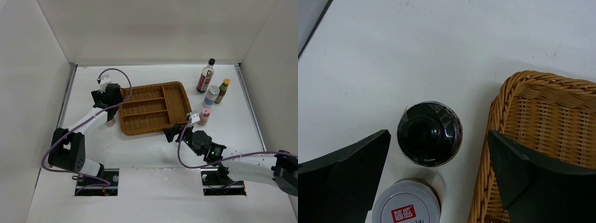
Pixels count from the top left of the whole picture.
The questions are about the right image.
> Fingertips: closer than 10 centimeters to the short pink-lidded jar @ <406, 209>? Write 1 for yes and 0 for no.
1
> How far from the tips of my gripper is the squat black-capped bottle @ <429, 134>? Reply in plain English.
The straight-line distance between the gripper tips and the squat black-capped bottle @ <429, 134> is 1.9 centimeters.
